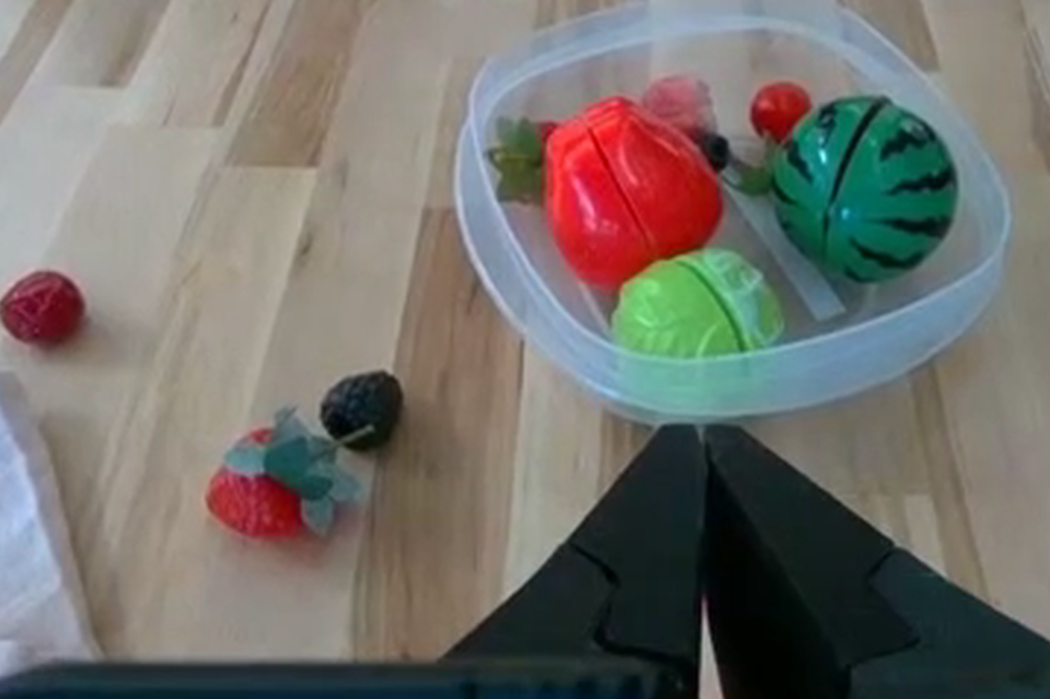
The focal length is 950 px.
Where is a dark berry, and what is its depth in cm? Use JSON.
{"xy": [361, 413], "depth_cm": 28.9}
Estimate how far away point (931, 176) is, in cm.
29.6
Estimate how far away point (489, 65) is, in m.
0.41
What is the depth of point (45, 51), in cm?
41.7
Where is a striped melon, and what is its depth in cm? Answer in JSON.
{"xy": [867, 188], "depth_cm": 29.6}
